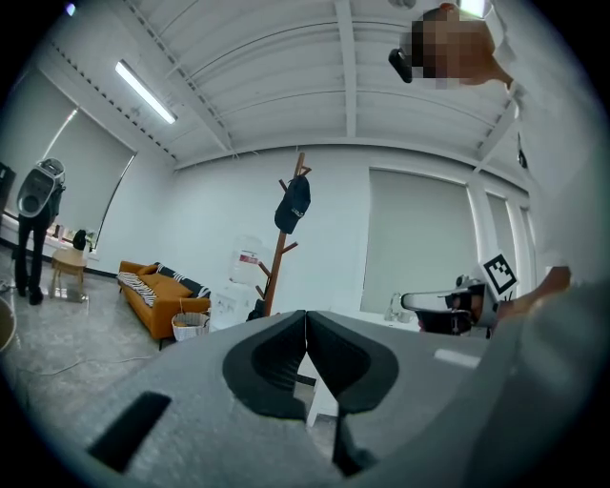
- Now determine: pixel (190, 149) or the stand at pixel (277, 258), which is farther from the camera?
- Looks like pixel (190, 149).
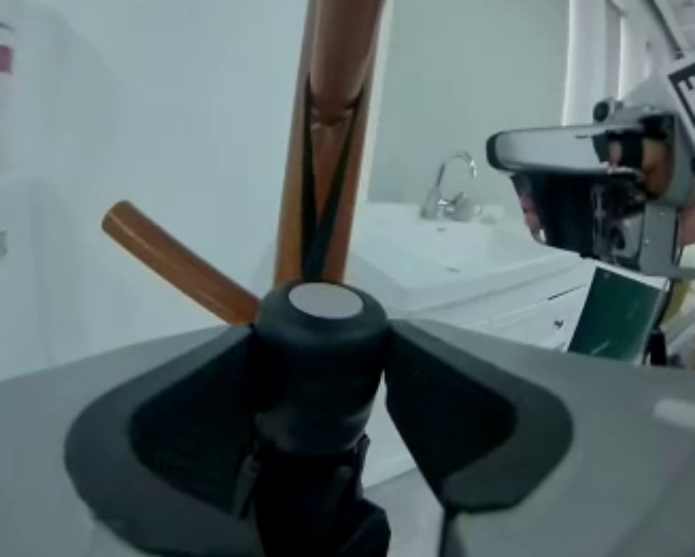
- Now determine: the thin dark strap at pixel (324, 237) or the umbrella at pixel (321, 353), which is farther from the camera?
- Looks like the thin dark strap.
